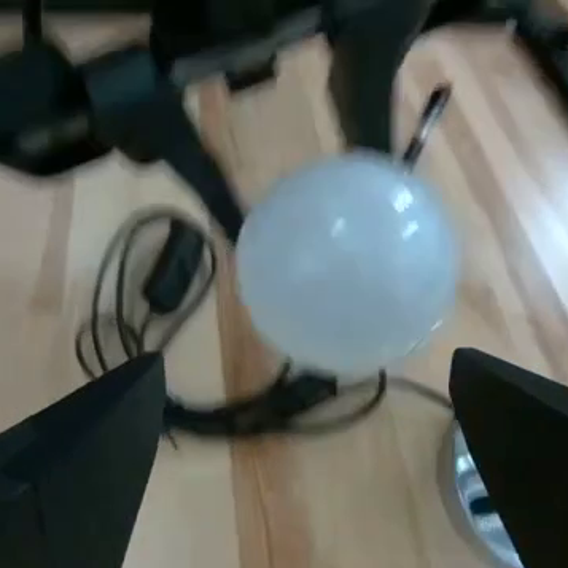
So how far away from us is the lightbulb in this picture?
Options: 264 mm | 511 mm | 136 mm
136 mm
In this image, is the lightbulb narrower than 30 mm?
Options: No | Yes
No
